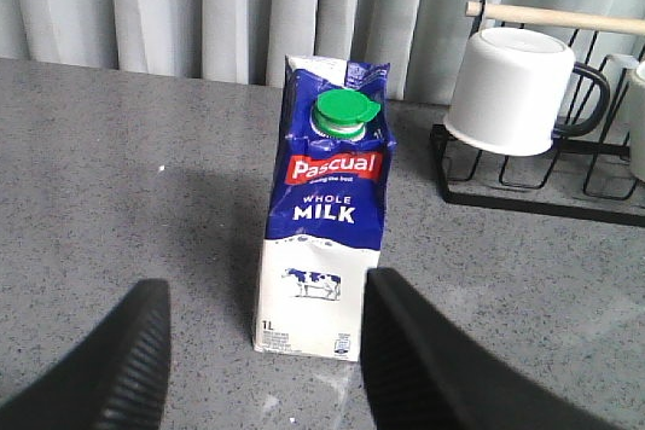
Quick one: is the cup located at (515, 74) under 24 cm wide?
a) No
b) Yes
b
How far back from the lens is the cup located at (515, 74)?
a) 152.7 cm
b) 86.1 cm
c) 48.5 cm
c
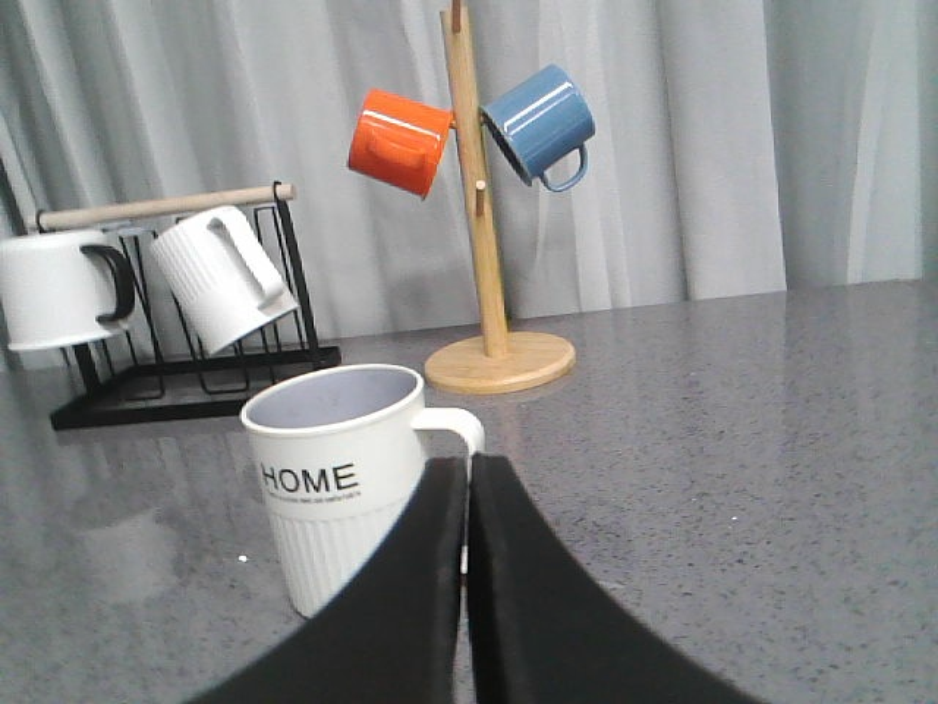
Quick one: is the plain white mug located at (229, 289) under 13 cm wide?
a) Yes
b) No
a
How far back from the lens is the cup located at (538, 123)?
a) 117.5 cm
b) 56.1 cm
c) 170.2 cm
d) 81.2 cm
b
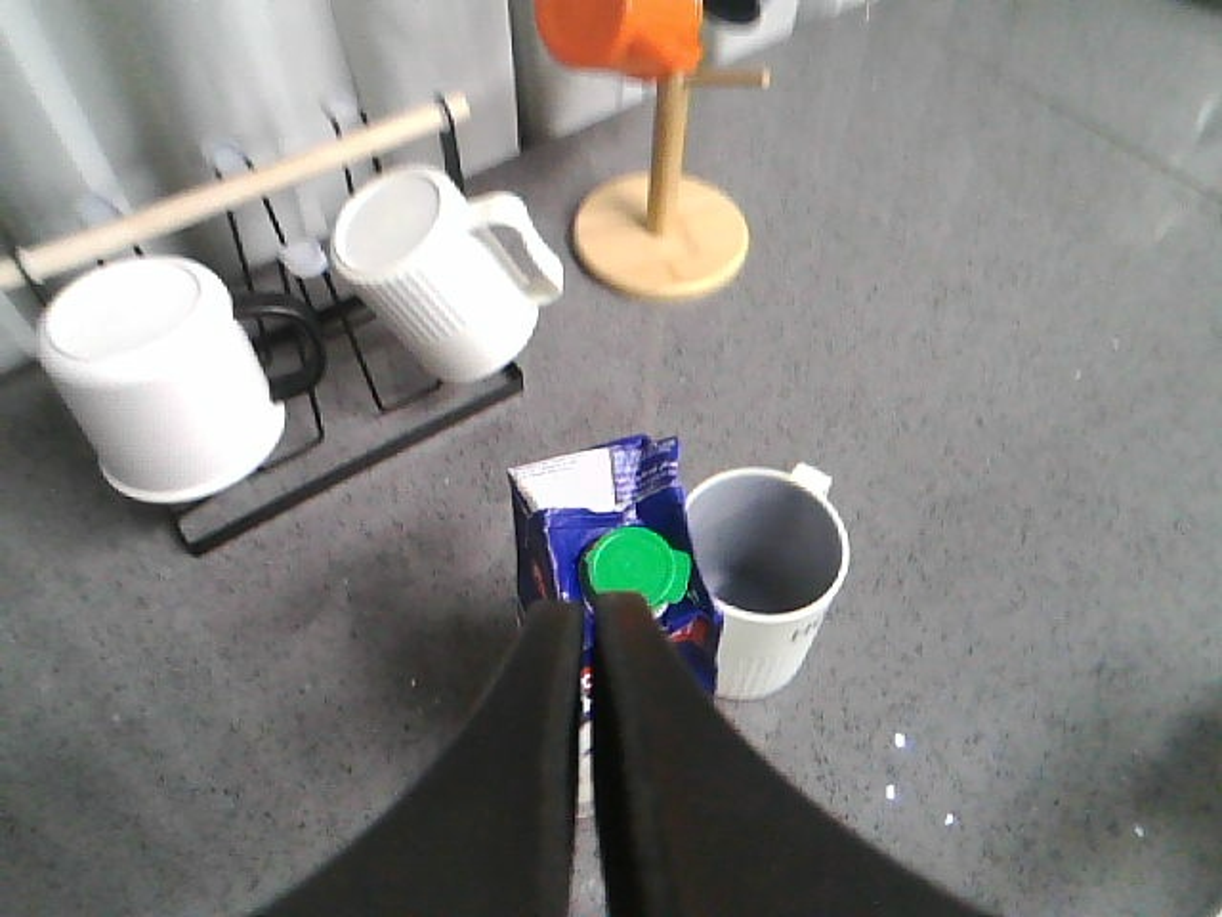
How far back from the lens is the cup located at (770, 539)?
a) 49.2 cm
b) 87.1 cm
a
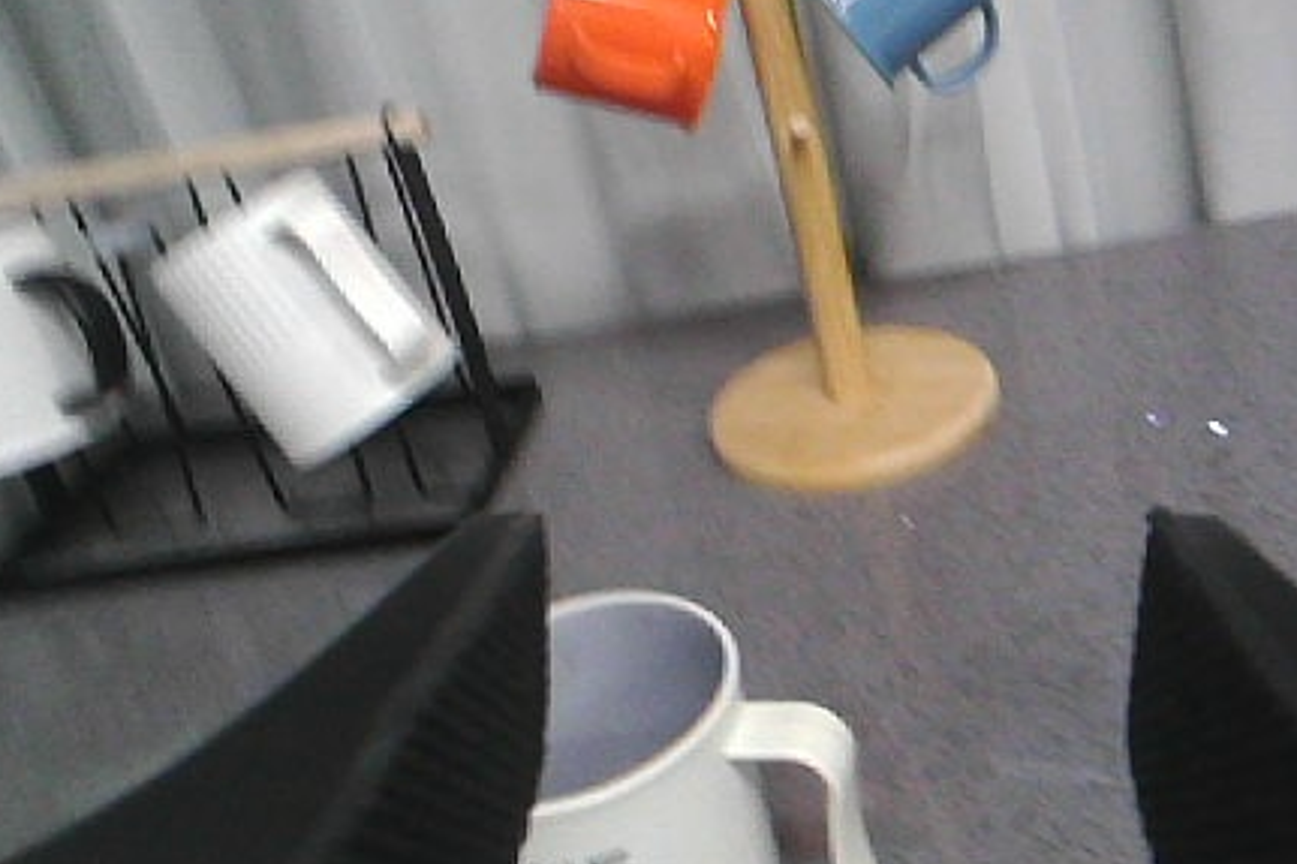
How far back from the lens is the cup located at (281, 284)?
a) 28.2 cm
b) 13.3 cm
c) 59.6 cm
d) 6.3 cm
c
